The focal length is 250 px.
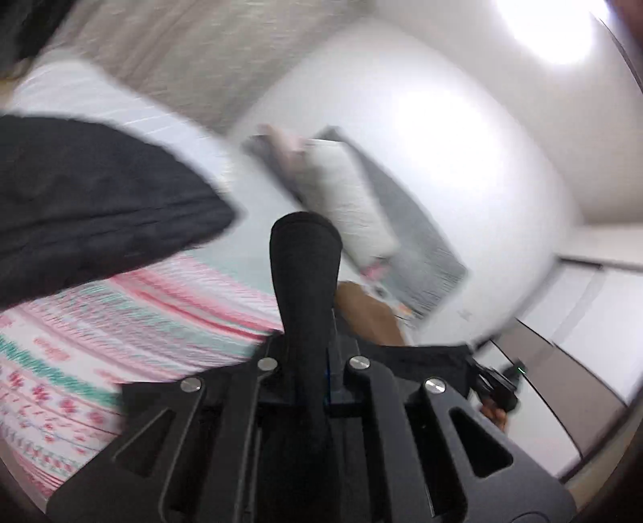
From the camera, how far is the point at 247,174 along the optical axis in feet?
3.79

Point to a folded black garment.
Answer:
(93,209)

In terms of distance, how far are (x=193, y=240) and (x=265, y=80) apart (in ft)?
9.05

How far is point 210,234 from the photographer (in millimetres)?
471

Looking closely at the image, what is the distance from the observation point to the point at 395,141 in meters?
2.07

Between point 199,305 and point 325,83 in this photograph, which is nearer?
point 199,305

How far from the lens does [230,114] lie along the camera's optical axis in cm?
237.0

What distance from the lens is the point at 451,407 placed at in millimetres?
56

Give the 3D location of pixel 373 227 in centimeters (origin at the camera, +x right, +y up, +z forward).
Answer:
(39.4, 18.9, 158.5)

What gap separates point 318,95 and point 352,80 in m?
0.42

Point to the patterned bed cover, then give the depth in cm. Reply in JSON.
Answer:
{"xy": [121, 322], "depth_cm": 20.5}

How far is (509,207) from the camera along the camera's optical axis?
1801 mm

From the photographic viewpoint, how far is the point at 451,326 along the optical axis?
2040 millimetres

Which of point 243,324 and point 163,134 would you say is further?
point 163,134

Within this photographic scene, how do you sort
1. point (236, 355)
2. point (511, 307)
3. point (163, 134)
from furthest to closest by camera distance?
point (511, 307), point (163, 134), point (236, 355)

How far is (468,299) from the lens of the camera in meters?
1.97

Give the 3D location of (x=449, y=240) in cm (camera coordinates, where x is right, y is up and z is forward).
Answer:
(121.4, 14.3, 198.2)

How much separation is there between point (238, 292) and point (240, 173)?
800 millimetres

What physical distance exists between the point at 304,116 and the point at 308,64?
2.601ft
